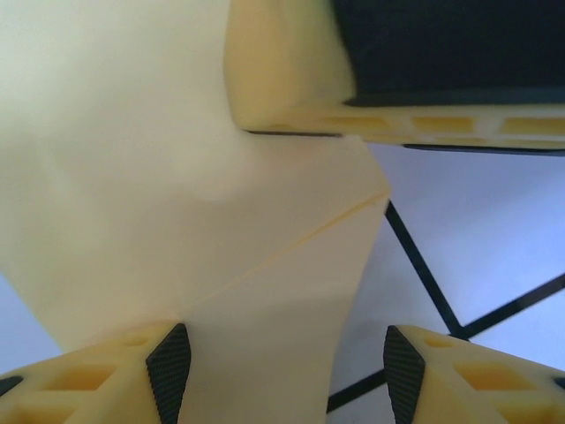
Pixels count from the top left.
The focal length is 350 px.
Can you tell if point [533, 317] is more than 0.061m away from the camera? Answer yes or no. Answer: Yes.
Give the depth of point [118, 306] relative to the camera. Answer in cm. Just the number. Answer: 10.3
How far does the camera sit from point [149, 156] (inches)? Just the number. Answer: 4.2
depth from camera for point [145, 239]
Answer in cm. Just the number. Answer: 10.5
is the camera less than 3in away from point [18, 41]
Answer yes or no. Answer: No.
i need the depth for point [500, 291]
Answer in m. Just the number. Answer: 0.103
